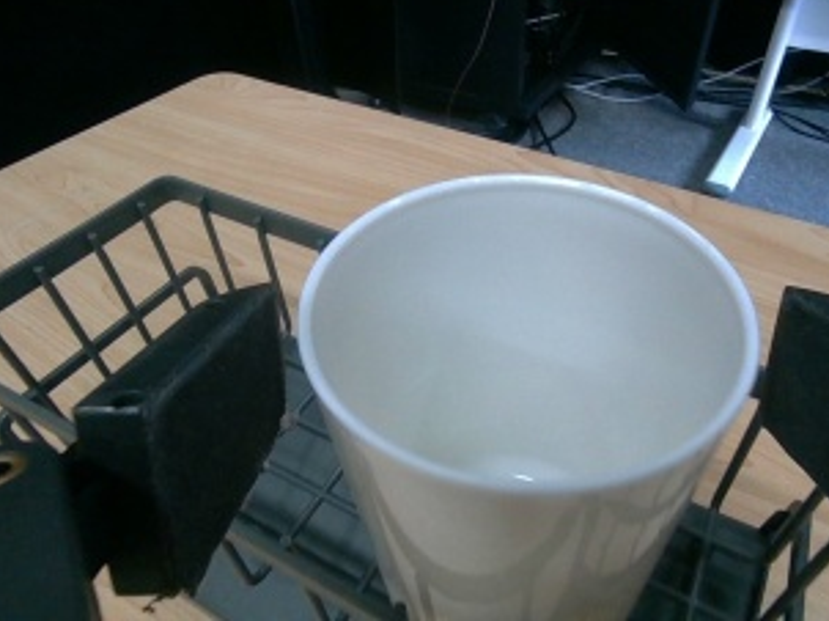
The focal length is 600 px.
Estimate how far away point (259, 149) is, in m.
0.442
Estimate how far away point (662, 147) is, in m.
1.598
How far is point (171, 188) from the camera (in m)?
0.216
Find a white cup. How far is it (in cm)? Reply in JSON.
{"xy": [531, 331], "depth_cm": 14.1}
